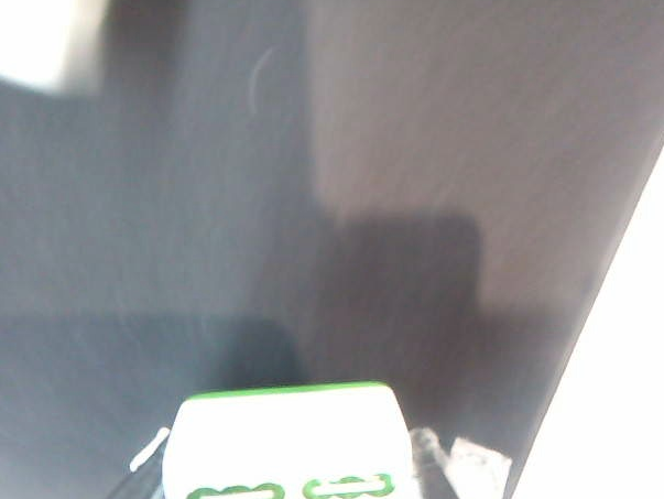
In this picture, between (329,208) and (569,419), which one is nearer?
(329,208)

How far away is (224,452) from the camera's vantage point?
9.3cm

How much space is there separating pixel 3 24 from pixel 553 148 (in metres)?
0.110

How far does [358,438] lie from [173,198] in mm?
60

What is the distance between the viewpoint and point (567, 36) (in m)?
0.101

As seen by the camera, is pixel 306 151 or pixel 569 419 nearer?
pixel 306 151

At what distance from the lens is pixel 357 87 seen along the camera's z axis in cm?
10.0

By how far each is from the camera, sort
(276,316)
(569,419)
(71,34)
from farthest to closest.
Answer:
(569,419), (276,316), (71,34)

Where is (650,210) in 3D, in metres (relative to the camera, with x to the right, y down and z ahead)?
(0.075, -0.009, 0.118)

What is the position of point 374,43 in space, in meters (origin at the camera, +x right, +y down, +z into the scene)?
(0.008, -0.040, 0.097)

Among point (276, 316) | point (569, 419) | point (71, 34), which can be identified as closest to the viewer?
point (71, 34)

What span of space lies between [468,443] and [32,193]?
0.389 ft

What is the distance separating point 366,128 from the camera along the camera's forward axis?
4.04 inches

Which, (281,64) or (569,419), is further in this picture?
(569,419)

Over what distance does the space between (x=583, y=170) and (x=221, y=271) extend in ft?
0.273

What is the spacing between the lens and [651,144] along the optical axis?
111 millimetres

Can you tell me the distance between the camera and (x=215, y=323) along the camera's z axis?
4.50 inches

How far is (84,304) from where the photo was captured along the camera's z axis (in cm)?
11.0

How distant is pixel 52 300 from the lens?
109 mm

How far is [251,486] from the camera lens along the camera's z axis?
9.2 cm

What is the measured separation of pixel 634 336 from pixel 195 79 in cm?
12.3

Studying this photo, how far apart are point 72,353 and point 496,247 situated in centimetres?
9.9

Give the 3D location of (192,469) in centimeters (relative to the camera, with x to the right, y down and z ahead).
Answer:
(-2.4, 3.8, 8.7)
